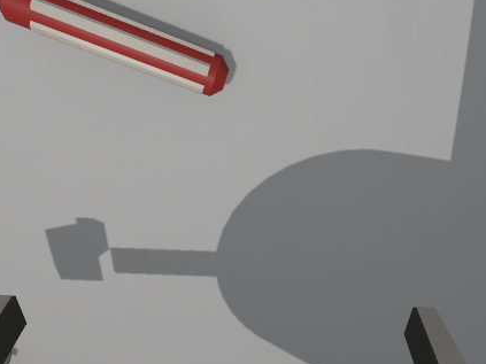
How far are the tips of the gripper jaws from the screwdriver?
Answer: Roughly 8.2 cm.
